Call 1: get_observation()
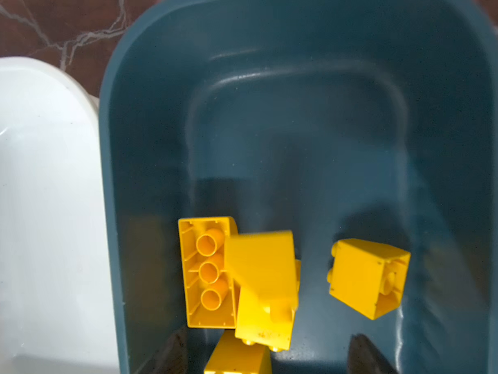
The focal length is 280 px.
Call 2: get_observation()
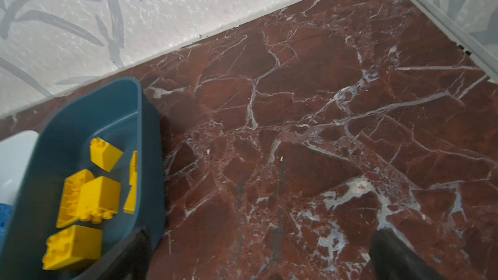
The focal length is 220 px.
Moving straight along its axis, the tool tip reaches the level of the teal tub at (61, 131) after 23.1 cm.
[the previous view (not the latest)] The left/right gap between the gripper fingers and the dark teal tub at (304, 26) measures 2.2 cm right.
